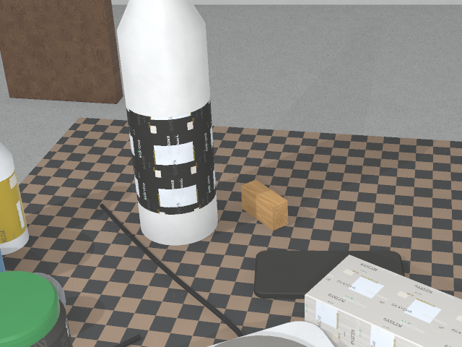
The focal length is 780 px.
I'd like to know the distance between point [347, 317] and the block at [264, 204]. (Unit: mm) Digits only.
258

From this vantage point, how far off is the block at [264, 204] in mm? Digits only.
863

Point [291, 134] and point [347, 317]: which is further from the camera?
point [291, 134]

